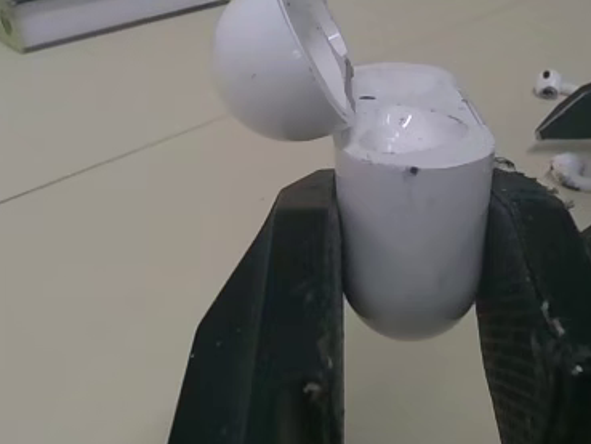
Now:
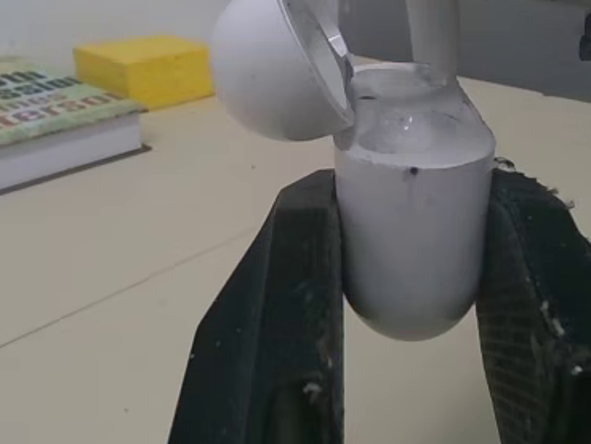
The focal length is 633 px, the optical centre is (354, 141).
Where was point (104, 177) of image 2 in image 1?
[188, 25]
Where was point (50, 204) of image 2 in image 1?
[143, 45]
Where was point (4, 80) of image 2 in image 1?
out of view
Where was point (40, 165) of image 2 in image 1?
[128, 11]
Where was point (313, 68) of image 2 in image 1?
moved
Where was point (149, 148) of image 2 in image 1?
[225, 2]
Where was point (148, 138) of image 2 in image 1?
out of view
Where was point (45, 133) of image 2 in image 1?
out of view
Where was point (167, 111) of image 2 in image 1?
out of view
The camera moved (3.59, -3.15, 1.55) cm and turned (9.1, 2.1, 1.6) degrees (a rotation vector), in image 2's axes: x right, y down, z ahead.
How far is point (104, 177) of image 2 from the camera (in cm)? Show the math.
Same point in image 1: (188, 25)
Lens distortion: small
Corrected for the turn = (188, 25) rotated by (-9.1, -2.1, -1.6) degrees = (164, 131)
Shift in x = 164 - 104 = 60 px
Pixels from centre = 164 - 354 = -190 px
Depth = (focal length * move right - pixels from centre * move ahead) / shift = (633 * 3.59 - (-190) * 1.55) / 60 = (2272.47 - (-294.5)) / 60 = 2566.97 / 60 = 42.8 cm
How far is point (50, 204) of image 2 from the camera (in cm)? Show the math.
Same point in image 1: (143, 45)
Lens distortion: small
Corrected for the turn = (143, 45) rotated by (-9.1, -2.1, -1.6) degrees = (118, 152)
Shift in x = 118 - 50 = 68 px
Pixels from centre = 118 - 354 = -236 px
Depth = (focal length * move right - pixels from centre * move ahead) / shift = (633 * 3.59 - (-236) * 1.55) / 68 = (2272.47 - (-365.8)) / 68 = 2638.27 / 68 = 38.8 cm
